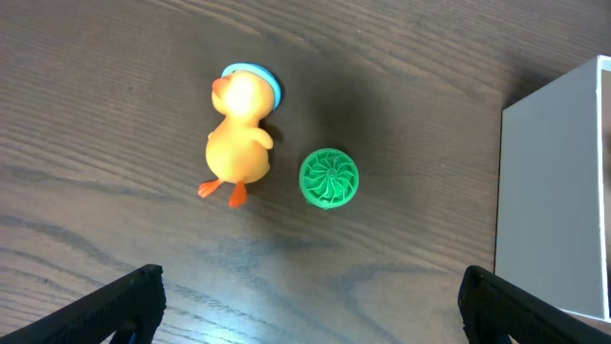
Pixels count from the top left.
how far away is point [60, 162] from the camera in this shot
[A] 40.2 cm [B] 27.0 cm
B

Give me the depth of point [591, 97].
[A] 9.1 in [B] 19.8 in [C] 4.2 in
A

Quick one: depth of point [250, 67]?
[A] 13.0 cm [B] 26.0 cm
B

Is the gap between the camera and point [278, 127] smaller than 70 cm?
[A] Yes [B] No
A

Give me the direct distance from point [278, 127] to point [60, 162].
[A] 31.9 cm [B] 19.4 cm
B

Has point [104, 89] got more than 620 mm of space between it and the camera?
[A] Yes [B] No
B

